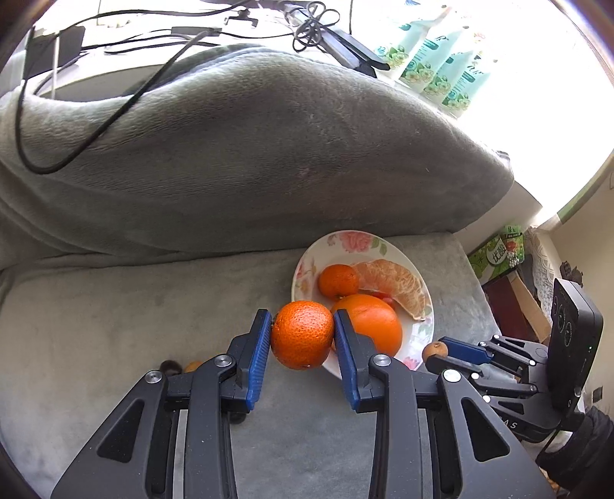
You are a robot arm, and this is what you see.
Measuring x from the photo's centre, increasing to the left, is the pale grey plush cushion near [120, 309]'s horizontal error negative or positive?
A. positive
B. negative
A. positive
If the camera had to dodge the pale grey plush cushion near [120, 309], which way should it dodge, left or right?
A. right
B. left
A. right
